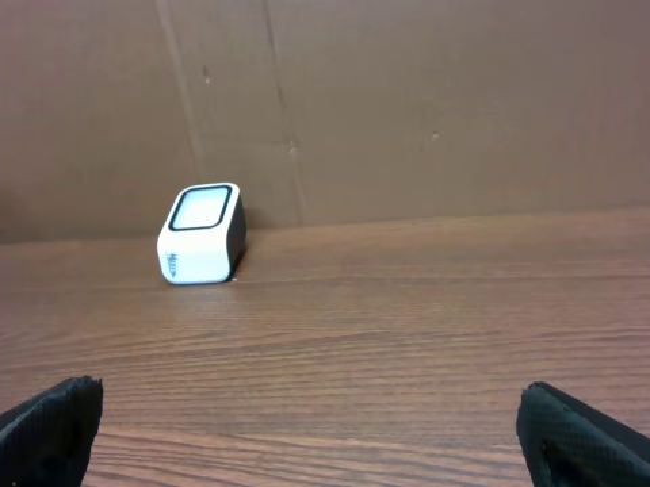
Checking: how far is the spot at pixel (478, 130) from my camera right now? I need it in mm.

Close to 553 mm.

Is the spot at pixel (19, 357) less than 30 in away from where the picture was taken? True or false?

True.

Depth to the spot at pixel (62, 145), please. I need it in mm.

About 666 mm.

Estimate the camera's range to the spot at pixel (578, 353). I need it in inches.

It's roughly 13.8 in from the lens.

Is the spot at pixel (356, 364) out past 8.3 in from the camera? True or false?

True.

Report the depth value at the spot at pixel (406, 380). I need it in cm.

I'd say 34.7 cm.

